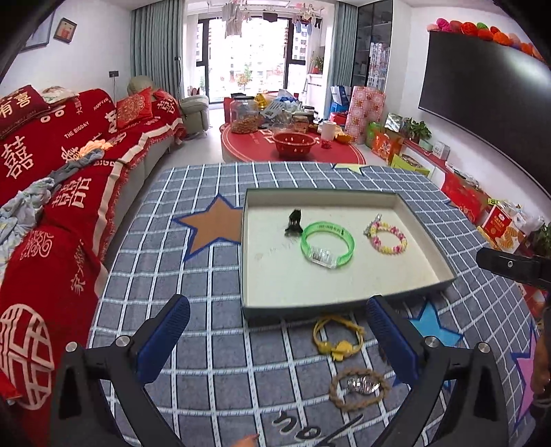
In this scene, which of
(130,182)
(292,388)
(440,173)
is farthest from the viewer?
(440,173)

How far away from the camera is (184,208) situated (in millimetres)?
350

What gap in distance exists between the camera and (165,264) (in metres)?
0.260

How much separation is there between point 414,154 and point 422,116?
0.618 m

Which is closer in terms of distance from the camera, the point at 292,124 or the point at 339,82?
the point at 292,124

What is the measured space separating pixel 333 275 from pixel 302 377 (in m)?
0.131

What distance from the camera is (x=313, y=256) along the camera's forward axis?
10.71 inches

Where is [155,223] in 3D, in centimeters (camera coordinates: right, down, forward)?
(-20.9, -2.1, 32.0)

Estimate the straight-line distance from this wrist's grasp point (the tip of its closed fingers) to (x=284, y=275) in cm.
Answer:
12.6

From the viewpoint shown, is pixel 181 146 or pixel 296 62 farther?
pixel 296 62

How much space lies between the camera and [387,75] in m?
1.812

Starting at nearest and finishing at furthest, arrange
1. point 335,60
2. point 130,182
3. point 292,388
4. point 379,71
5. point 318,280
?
point 292,388, point 318,280, point 130,182, point 379,71, point 335,60

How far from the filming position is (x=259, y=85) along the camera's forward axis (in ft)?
12.245

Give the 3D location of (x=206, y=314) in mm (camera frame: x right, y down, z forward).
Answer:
(-79, 88, 213)

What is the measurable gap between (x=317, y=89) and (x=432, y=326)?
4.278 m

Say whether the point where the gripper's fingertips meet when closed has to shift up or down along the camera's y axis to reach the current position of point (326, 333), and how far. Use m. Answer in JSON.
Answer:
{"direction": "down", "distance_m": 0.069}

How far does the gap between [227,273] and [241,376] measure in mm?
128

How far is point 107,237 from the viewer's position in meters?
0.722

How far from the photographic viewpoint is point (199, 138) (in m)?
2.312

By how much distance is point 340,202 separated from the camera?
0.367m

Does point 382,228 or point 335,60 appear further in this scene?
point 335,60

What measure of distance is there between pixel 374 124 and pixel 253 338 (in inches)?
108.15

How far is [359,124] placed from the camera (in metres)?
2.245

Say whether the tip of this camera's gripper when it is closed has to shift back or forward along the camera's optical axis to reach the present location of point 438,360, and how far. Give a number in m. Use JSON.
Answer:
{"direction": "back", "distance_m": 0.081}

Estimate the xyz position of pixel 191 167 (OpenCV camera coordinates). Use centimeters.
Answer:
(-21.3, -16.8, 47.3)

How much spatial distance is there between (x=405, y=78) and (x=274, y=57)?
2.886m

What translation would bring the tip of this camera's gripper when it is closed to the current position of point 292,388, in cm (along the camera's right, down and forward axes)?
(1.4, 10.8, 3.0)
